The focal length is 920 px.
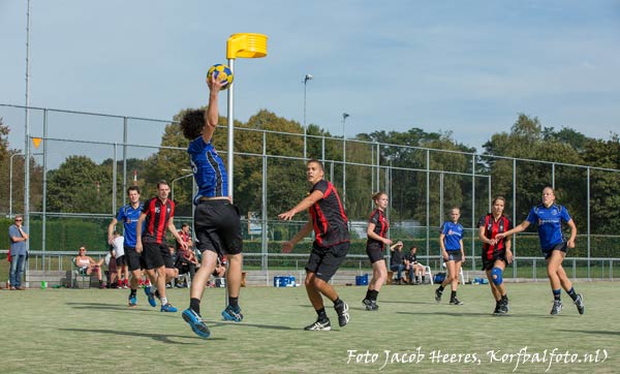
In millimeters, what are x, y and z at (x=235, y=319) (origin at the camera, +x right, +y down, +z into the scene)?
(-837, 1484, 10234)

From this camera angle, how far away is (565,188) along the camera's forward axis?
4597 centimetres

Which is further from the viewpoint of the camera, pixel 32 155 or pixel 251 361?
pixel 32 155

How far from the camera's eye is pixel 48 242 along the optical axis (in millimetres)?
23922

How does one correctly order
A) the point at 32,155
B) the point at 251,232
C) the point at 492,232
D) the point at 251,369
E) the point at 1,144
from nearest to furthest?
1. the point at 251,369
2. the point at 492,232
3. the point at 32,155
4. the point at 251,232
5. the point at 1,144

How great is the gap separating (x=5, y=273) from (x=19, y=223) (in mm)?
3639

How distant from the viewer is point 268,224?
2945 centimetres

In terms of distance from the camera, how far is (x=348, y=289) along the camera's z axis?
24.6 metres

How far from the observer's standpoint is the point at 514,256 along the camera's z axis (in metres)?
35.4

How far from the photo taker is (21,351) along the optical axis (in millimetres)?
7734

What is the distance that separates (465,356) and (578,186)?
132ft

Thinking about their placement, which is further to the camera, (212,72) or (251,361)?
(212,72)

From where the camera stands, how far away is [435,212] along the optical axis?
3500cm

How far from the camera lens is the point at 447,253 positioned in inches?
698

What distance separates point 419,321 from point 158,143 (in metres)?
16.9

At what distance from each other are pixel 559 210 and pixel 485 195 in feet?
81.4

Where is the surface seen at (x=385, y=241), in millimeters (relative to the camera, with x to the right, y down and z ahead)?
(1210, 864, 14594)

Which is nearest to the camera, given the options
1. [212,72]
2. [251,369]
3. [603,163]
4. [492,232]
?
[251,369]

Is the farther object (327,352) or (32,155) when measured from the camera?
(32,155)

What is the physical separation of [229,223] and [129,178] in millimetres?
17665

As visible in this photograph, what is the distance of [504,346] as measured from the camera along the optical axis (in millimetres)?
8375

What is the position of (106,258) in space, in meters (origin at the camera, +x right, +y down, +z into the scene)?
(-5.45, 1.93, 24.59)

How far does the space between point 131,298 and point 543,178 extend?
38798 millimetres
